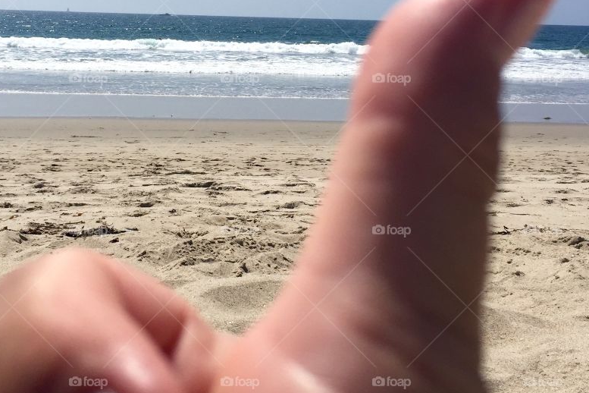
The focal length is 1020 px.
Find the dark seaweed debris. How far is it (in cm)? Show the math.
Position in the image: (93, 231)
Edge pixels: (64, 234), (122, 229)
Span in the image = sqrt((122 - 64)**2 + (234 - 229)**2) = 58 px
Physical span ~ 25.0 cm
Distance from the camera = focal length * physical span / span in the image = 1020 * 25.0 / 58 = 439.7 cm
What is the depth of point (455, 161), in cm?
99.1
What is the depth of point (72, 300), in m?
1.038
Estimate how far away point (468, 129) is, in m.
0.989
